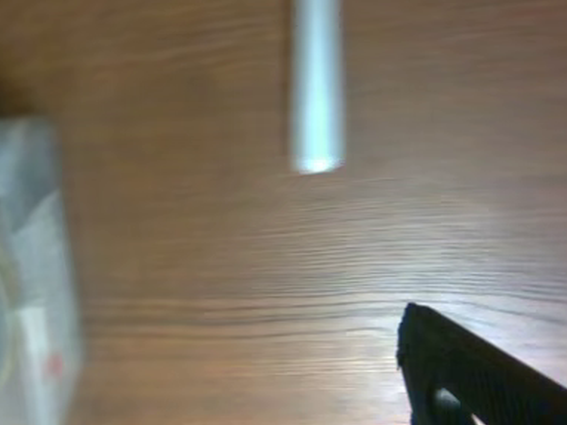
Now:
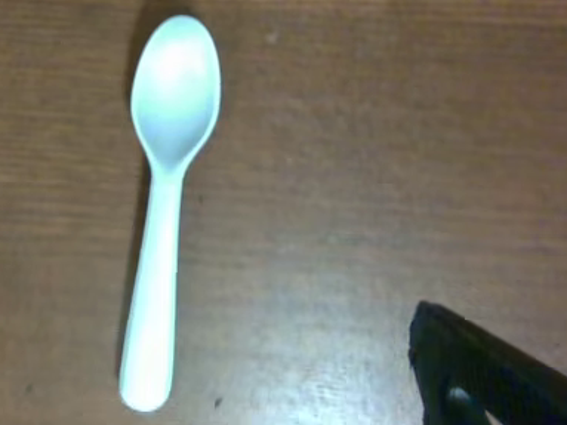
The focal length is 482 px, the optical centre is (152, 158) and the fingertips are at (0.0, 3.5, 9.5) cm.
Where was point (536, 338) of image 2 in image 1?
out of view
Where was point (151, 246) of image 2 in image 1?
[307, 39]
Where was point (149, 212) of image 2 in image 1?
[302, 7]
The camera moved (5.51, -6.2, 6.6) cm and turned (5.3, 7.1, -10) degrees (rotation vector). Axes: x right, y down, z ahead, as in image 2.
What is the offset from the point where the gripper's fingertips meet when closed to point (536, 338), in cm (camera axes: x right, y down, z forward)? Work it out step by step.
In image 1: out of view, so can't triangulate
Estimated depth ≈ 20.0 cm
Right of the camera ≈ 16.2 cm
Down from the camera ≈ 7.6 cm
Offset = (right, down, depth) − fingertips = (16.2, 7.6, 20.0) − (0.0, 3.5, 9.5) = (16.2, 4.1, 10.5) cm
Between the fingers? no
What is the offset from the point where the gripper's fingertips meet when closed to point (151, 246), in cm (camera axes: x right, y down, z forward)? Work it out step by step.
In image 1: (307, 39)
Lens distortion: small
Corrected for the turn = (307, 39) rotated by (-5.3, -7.1, 10) degrees = (255, 110)
Disparity in y = 110 − 246 = -136 px
Pixels from centre = 110 − 158 = -48 px
Depth = (focal length × move down − pixels from centre × move ahead) / disparity = (482 × (-6.2) − (-48) × 6.6) / (-136) = (-2988.4 − (-316.8)) / (-136) = -2671.6 / (-136) = 19.6 cm
Right of the camera = (x − centre x) × depth / focal length = (151 − 152) × 19.6 / 482 = 0.0 cm
Down from the camera = (y − centre y) × depth / focal length = (246 − 158) × 19.6 / 482 = 3.6 cm
Offset = (right, down, depth) − fingertips = (0.0, 3.6, 19.6) − (0.0, 3.5, 9.5) = (0.0, 0.1, 10.1) cm
Between the fingers? no
